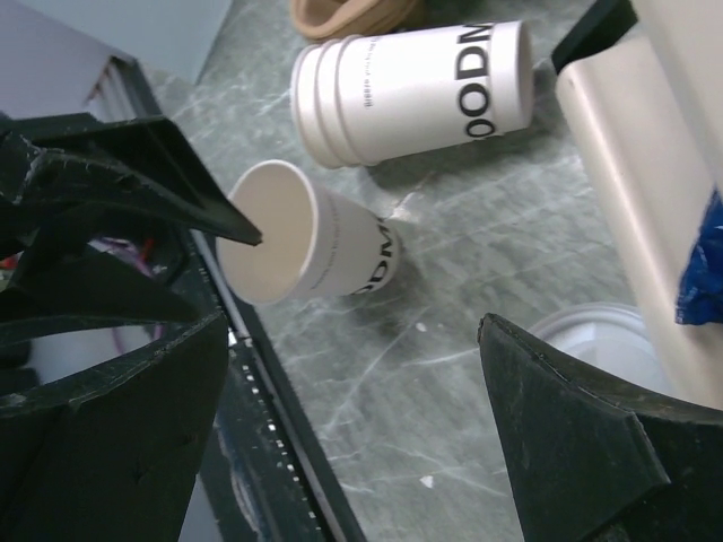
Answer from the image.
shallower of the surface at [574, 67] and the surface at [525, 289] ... the surface at [574, 67]
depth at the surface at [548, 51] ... 29.1cm
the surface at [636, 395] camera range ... 8.1cm
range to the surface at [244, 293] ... 26.9cm
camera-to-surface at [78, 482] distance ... 7.4cm
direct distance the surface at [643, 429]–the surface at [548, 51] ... 29.4cm
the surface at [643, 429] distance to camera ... 6.1cm
